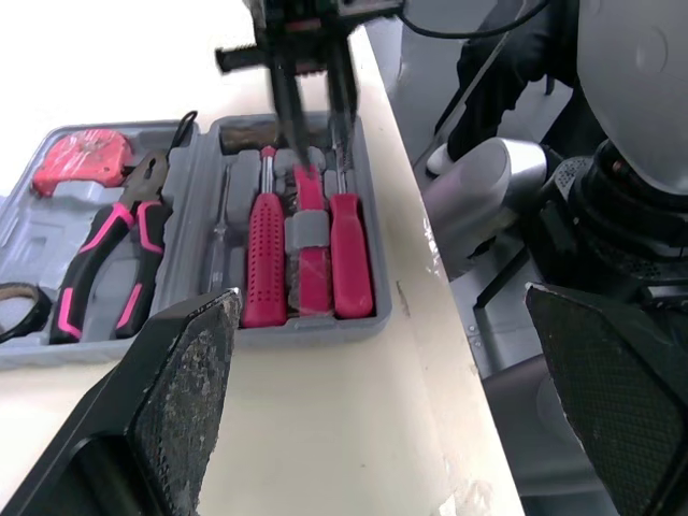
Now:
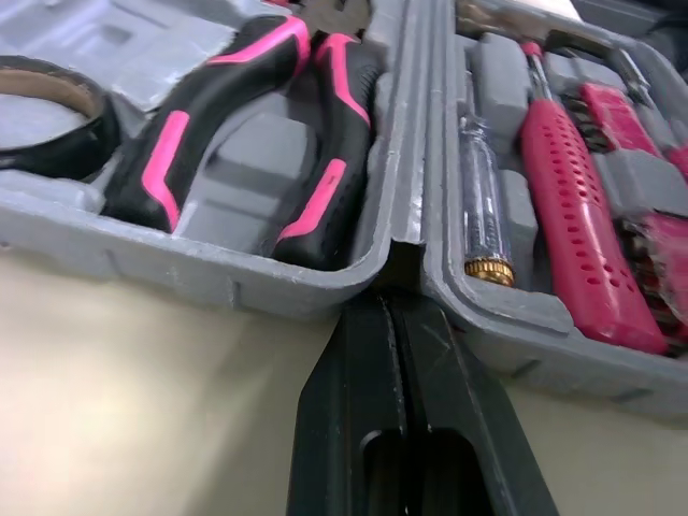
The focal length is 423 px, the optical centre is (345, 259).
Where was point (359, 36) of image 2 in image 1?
[159, 192]
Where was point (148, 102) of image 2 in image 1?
[57, 284]
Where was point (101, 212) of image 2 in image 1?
[49, 342]
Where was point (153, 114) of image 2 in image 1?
[60, 289]
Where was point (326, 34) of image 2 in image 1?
[139, 202]
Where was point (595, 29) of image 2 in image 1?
[308, 122]
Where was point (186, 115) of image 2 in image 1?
[71, 289]
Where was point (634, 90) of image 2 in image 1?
[331, 156]
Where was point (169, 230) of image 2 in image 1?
[76, 340]
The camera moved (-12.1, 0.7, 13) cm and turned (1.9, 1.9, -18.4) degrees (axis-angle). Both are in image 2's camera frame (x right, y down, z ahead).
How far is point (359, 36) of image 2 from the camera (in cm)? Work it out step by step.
In image 1: (159, 192)
Lens distortion: small
Without the rotation = (159, 192) rotated by (-1.9, -1.9, 18.4) degrees = (172, 147)
Parallax in x = 172 − 359 = -187 px
Pixels from centre = 172 − 345 = -173 px
Depth = (focal length × move right − pixels from centre × move ahead) / parallax = (423 × (-12.1) − (-173) × 13) / (-187) = (-5118.3 − (-2249)) / (-187) = -2869.3 / (-187) = 15.3 cm
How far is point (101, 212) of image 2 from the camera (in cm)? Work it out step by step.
In image 1: (49, 342)
Lens distortion: small
Without the rotation = (49, 342) rotated by (-1.9, -1.9, 18.4) degrees = (13, 256)
Parallax in x = 13 − 101 = -88 px
Pixels from centre = 13 − 345 = -332 px
Depth = (focal length × move right − pixels from centre × move ahead) / parallax = (423 × (-12.1) − (-332) × 13) / (-88) = (-5118.3 − (-4316)) / (-88) = -802.3 / (-88) = 9.1 cm
